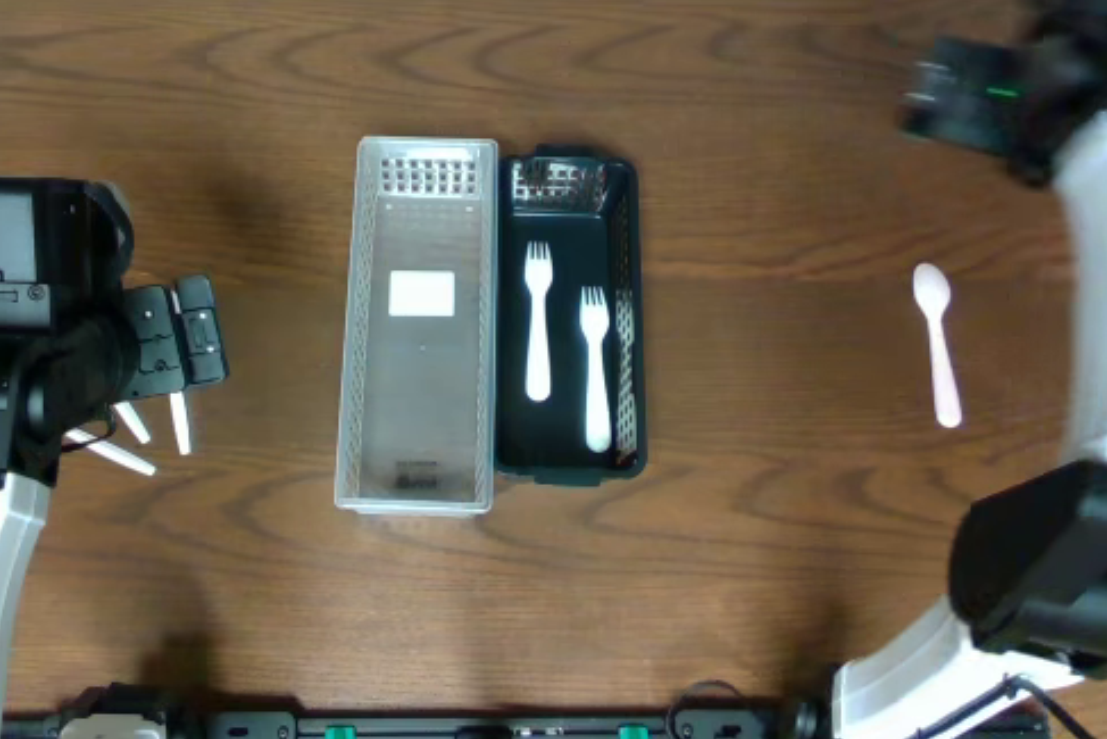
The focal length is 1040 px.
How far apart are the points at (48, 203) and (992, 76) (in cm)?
58.7
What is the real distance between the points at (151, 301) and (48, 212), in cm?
11.6
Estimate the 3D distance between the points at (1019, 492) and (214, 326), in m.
0.43
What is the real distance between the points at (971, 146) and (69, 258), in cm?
56.9
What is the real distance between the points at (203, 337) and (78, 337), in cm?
10.8
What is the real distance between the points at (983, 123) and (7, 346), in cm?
61.1
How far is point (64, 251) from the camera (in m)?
0.51
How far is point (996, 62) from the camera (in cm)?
67.3
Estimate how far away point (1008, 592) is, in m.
0.46
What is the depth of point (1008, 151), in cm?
66.2
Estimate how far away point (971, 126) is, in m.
0.68
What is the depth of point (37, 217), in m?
0.49
